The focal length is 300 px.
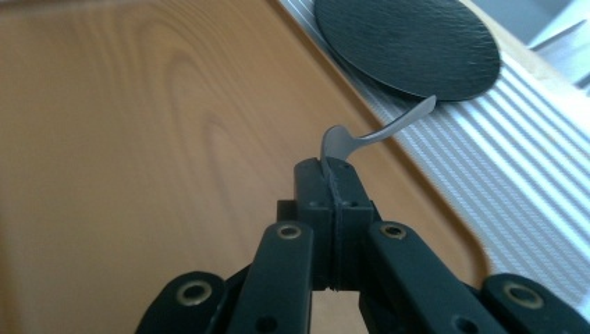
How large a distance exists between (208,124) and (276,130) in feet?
0.17

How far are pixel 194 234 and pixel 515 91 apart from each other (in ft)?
1.16

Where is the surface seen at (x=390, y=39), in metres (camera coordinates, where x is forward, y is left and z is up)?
(0.320, -0.102, 0.135)

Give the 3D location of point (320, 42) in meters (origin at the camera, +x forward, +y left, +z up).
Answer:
(0.309, -0.027, 0.127)

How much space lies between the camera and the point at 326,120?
25.3cm

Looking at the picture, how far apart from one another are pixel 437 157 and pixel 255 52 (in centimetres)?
18.8

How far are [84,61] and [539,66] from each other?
0.48 metres

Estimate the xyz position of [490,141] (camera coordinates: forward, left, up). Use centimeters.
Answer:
(28.0, -18.3, 2.4)

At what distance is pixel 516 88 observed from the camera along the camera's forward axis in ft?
1.08

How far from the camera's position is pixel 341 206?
82 millimetres

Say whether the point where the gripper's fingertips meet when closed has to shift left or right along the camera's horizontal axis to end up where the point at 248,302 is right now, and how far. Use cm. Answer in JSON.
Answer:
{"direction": "left", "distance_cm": 1.7}

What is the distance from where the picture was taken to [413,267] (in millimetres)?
60

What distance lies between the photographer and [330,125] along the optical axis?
9.88 inches

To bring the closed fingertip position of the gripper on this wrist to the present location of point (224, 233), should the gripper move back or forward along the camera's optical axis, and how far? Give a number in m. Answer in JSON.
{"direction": "forward", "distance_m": 0.080}

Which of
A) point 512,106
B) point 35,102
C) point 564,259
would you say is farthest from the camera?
point 512,106

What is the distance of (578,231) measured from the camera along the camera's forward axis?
24.9cm

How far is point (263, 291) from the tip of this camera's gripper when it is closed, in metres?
0.06

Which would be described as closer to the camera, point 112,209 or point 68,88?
point 112,209

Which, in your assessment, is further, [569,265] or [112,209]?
[569,265]

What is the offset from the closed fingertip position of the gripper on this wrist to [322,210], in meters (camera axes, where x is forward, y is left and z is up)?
(-0.031, 0.001, -0.005)

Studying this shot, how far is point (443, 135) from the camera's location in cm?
27.2

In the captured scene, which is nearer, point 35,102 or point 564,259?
point 35,102

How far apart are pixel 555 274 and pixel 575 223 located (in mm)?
59

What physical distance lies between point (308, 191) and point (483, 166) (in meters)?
0.24

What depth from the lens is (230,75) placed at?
25.8 centimetres

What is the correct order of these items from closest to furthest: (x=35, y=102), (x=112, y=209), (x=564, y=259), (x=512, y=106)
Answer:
1. (x=112, y=209)
2. (x=35, y=102)
3. (x=564, y=259)
4. (x=512, y=106)

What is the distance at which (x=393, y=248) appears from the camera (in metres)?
0.07
